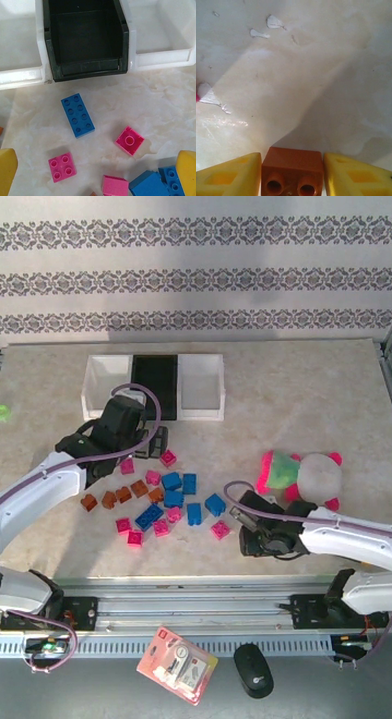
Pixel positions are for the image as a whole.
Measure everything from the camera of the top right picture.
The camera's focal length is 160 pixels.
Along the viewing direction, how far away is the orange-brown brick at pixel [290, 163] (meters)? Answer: 0.082 meters
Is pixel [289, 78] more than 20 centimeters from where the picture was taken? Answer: nope
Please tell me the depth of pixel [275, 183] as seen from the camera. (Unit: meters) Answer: 0.081 meters
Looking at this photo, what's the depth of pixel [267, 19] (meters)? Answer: 0.081 meters
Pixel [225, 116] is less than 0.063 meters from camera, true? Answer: nope
